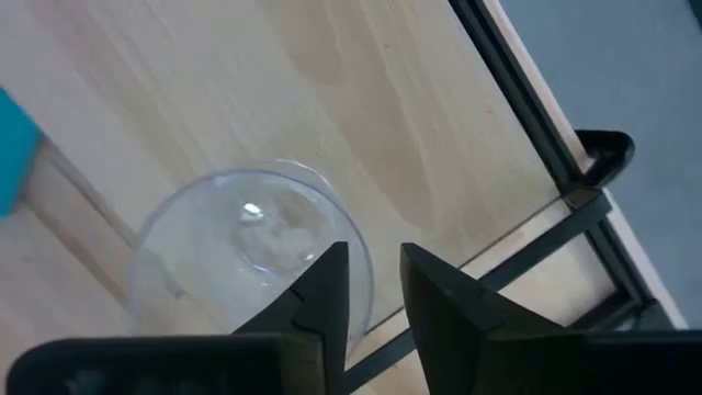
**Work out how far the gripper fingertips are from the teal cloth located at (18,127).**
~13.5 inches

